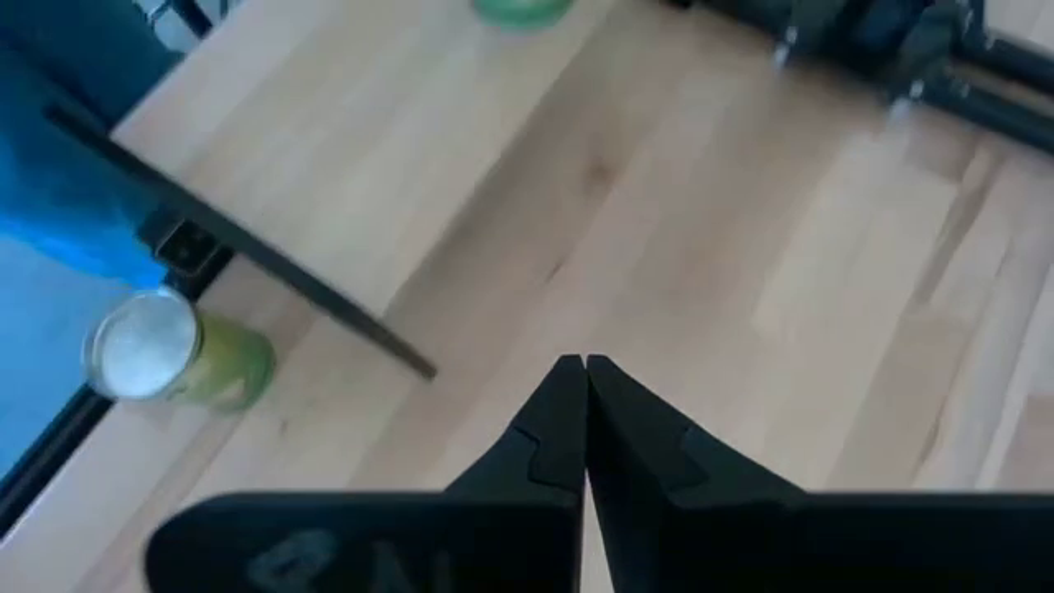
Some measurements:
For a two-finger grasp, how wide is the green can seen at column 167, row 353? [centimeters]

~6.3cm

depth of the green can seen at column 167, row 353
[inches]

~12.2in

